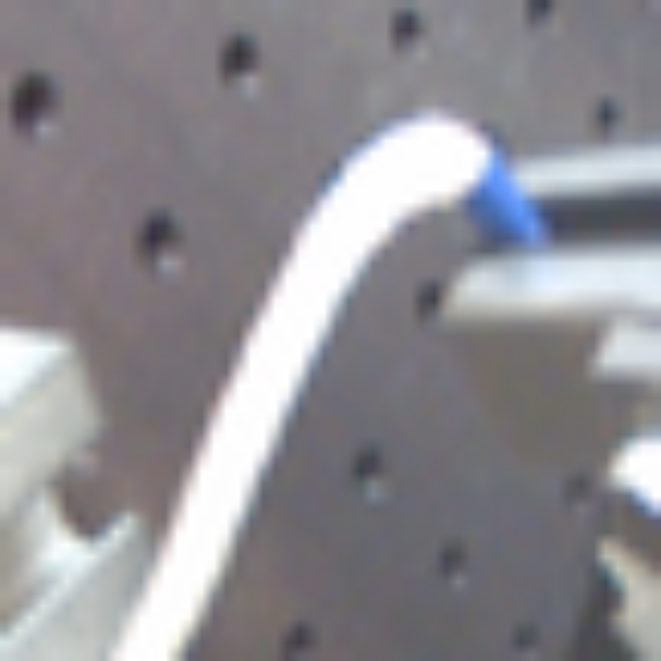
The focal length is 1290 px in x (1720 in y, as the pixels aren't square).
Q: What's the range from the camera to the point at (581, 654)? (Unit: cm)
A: About 38.8 centimetres.
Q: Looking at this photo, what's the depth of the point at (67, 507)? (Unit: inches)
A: About 6.9 inches.
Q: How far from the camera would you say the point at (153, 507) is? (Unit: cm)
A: About 18.5 centimetres.
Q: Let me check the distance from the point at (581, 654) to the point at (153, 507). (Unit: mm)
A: About 234 millimetres.
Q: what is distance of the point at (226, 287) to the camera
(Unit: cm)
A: About 19.2 centimetres.
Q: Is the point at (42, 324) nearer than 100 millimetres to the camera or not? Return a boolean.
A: False
